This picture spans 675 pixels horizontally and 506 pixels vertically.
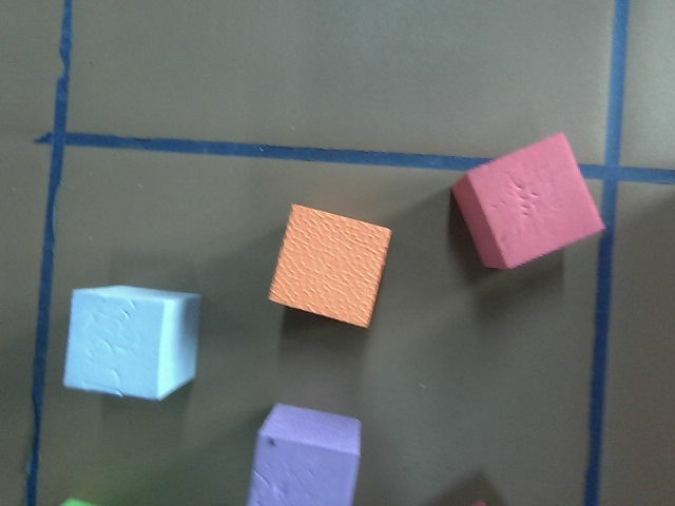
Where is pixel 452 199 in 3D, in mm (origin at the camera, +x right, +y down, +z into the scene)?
(80, -36, 340)

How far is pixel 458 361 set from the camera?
13.30 inches

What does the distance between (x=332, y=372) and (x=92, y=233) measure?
20.3 centimetres

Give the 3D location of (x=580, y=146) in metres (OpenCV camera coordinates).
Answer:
(0.166, -0.072, 0.335)

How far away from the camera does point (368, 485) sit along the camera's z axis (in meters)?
0.34

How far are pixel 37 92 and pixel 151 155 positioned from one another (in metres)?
0.10

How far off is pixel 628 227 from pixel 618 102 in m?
0.09

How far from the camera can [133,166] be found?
35.7cm

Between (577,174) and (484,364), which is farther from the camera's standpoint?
(484,364)

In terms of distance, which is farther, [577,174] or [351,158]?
[351,158]

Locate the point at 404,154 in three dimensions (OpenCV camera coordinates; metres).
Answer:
(0.046, -0.068, 0.343)

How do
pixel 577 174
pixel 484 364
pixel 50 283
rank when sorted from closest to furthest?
pixel 577 174, pixel 484 364, pixel 50 283

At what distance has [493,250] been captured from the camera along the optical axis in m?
0.30

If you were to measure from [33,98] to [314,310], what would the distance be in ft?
0.89

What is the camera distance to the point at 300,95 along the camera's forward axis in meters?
0.35

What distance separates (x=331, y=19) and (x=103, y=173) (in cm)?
20.0

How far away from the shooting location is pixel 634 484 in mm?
328

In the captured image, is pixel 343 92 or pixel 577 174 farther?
pixel 343 92

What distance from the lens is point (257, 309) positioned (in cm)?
34.9

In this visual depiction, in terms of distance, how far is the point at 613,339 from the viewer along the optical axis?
33.1 cm

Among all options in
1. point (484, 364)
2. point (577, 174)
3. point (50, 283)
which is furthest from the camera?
point (50, 283)

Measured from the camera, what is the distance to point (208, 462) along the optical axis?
0.35 metres

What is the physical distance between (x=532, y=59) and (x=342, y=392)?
0.877 feet
